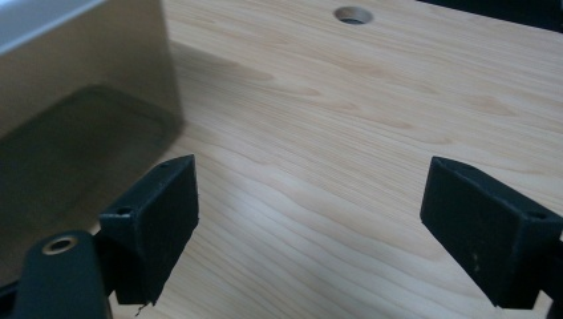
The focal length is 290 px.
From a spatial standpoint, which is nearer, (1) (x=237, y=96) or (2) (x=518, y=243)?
(2) (x=518, y=243)

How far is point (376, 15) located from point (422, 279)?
1.069ft

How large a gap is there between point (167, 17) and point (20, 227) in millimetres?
278

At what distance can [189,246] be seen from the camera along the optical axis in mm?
178

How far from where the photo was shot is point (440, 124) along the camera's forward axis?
0.808 feet

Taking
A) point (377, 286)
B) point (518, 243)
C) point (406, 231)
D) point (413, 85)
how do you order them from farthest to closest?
1. point (413, 85)
2. point (406, 231)
3. point (377, 286)
4. point (518, 243)

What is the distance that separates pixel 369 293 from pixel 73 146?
0.686 ft

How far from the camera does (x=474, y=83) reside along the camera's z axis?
0.28 m

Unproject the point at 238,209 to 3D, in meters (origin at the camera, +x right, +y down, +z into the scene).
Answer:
(-0.029, 0.034, 0.194)

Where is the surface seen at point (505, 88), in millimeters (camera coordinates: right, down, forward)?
(218, -69, 278)

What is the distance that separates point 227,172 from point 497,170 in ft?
0.66

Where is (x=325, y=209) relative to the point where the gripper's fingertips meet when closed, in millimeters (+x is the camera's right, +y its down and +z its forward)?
(21, 27, 82)

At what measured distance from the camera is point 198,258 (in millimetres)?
173

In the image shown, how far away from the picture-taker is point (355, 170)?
215 millimetres

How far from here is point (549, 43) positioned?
1.087 ft

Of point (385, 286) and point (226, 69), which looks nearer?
point (385, 286)

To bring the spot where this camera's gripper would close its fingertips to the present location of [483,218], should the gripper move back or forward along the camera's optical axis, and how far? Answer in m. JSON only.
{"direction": "back", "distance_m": 0.044}

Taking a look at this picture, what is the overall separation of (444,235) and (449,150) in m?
0.17

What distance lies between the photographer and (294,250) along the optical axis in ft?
0.58

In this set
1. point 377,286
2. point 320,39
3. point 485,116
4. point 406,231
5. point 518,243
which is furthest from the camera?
point 320,39

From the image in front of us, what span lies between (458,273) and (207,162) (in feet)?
0.59

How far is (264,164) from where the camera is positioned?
0.22 meters

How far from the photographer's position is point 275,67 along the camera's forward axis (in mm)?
294

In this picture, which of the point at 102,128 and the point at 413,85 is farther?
the point at 413,85

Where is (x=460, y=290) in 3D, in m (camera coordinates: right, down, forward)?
(0.103, 0.075, 0.164)

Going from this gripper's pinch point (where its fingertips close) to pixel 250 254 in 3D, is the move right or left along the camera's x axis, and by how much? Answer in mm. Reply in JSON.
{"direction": "left", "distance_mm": 27}

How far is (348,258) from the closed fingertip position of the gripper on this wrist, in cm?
8.8
